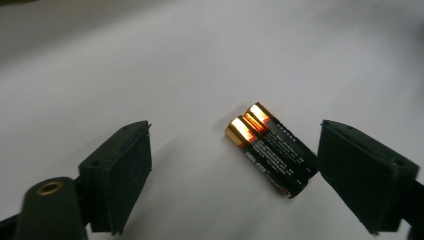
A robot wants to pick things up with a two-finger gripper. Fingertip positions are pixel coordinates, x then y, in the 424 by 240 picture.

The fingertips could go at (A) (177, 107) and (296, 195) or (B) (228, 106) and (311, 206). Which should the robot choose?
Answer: B

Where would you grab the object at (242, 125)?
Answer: [[238, 177], [297, 125]]

